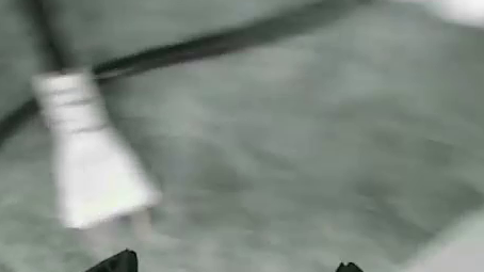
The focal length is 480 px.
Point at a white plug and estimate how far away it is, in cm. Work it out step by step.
Location: (102, 185)
Edges: (67, 73), (114, 218)
Size in the image = √((114 − 67)² + (218 − 73)²) = 152 px
Actual size ≈ 4.2 cm
Depth = focal length × actual size ÷ size in the image = 480 × 4.2 ÷ 152 = 13.3 cm
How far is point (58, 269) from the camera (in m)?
0.159
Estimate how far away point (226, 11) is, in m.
0.117
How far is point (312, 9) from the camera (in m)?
0.116
